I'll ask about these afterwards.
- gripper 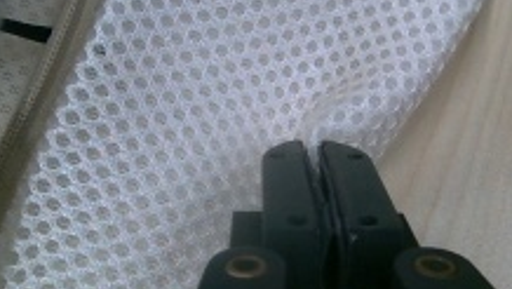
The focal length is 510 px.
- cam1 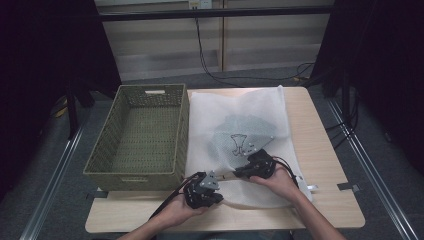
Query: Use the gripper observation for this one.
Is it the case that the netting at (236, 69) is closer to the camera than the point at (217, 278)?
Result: nope
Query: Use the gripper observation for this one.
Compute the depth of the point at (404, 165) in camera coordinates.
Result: About 11.6cm from the camera.
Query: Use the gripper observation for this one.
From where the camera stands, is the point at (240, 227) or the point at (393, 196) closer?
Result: The point at (240, 227) is nearer.
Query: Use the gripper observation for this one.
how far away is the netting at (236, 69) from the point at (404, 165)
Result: Looks like 4.5cm.
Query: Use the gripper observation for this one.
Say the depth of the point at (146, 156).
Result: Roughly 11.1cm.
